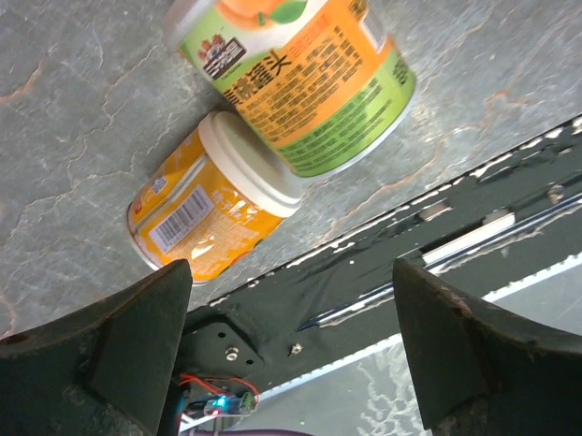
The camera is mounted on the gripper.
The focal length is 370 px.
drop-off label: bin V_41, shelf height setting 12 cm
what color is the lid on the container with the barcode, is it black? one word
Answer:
White
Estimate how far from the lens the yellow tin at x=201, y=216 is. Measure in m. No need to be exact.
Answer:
0.17 metres
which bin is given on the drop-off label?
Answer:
Bin V_41
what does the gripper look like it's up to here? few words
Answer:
Handling orange-labelled containers
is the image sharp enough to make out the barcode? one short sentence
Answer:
Yes, the barcode is visible, though its fine detail is a bit soft.
